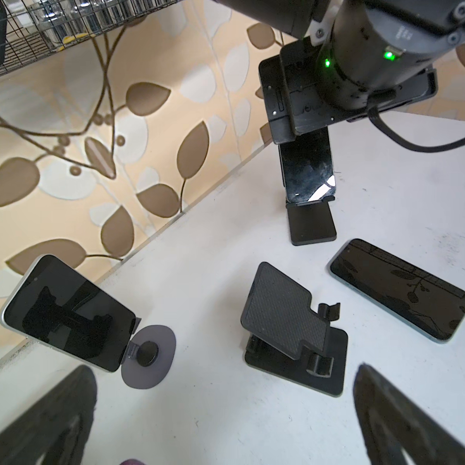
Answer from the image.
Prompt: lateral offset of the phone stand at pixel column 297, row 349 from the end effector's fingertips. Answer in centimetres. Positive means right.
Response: 7.0

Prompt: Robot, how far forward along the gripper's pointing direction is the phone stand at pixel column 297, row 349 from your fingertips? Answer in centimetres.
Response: 11.1

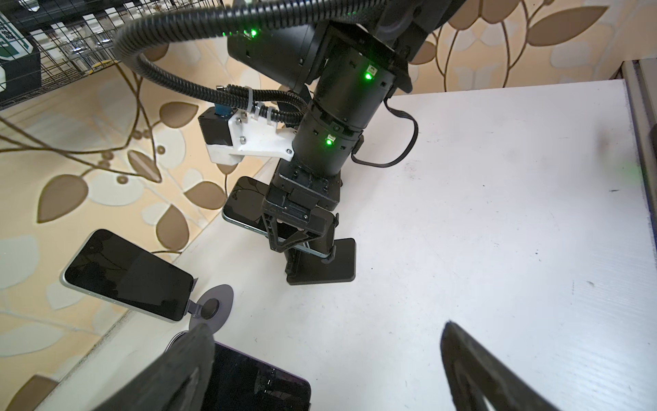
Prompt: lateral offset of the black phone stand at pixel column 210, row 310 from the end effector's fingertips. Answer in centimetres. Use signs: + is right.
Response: -19.5

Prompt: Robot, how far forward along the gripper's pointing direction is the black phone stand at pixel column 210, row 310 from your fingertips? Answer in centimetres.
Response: 21.3

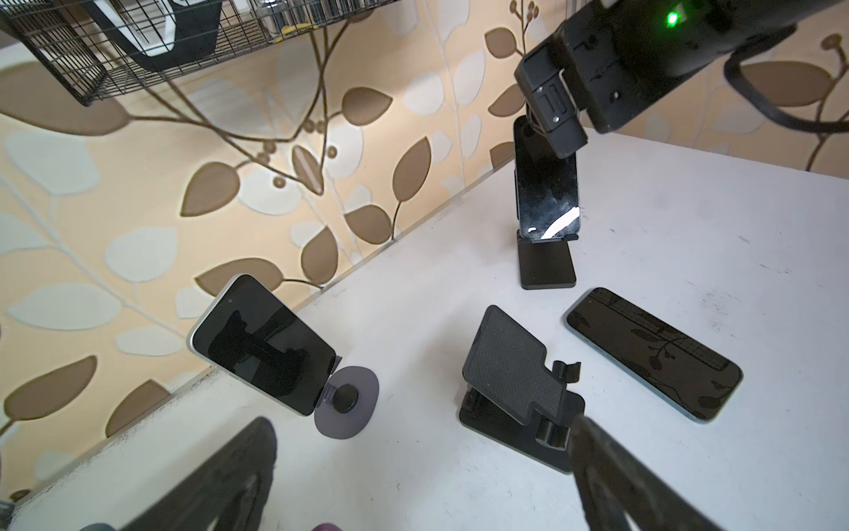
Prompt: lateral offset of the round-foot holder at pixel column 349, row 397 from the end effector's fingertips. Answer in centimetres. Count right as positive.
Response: -8.9

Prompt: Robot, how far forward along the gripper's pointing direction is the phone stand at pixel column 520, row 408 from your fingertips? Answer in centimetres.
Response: 10.0

